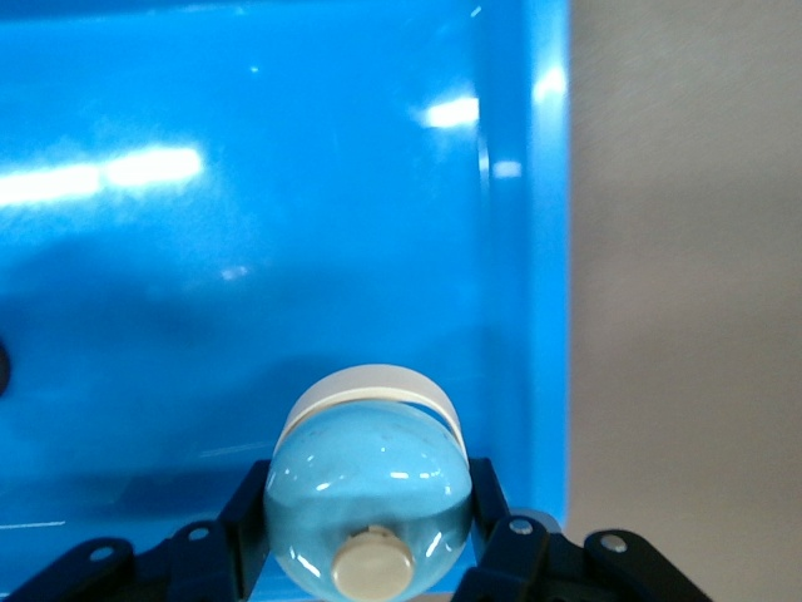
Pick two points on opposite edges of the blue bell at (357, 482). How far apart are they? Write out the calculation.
Physical span ≈ 5.4 cm
Edge pixels: (266, 482), (471, 482)
Span in pixels = 471 − 266 = 205 px
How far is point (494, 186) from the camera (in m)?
0.191
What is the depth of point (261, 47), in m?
0.184
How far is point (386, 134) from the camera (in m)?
0.191
